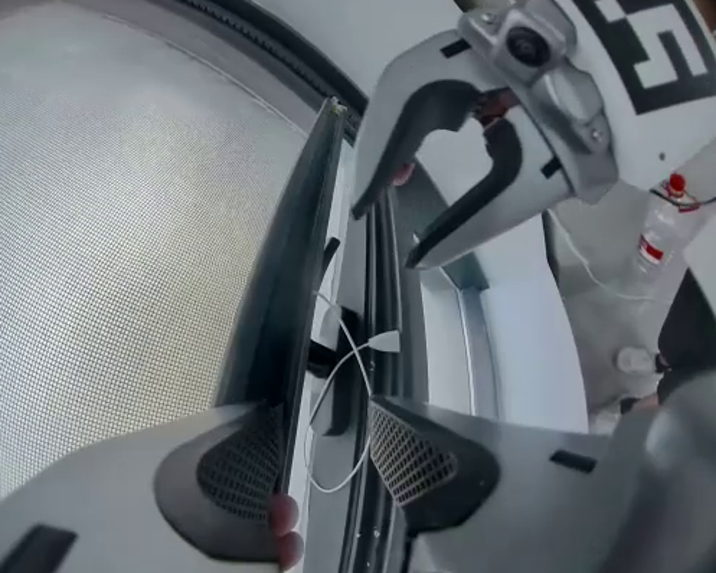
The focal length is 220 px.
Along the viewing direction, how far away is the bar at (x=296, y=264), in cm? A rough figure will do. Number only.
14
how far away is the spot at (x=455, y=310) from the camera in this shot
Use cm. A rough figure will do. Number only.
80
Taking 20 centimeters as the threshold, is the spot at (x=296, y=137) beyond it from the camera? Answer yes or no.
Yes.
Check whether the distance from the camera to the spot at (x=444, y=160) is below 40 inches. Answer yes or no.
Yes.
